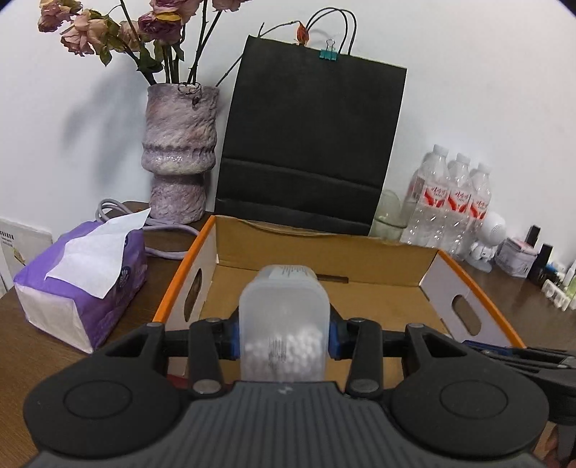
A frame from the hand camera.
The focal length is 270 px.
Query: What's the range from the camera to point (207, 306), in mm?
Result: 277 mm
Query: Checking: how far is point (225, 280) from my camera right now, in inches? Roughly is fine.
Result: 13 in
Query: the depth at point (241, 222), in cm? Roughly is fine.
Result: 33 cm
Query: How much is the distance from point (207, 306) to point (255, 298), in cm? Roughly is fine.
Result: 19 cm
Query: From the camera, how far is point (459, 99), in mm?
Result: 415 mm
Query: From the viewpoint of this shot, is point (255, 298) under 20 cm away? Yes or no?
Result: yes
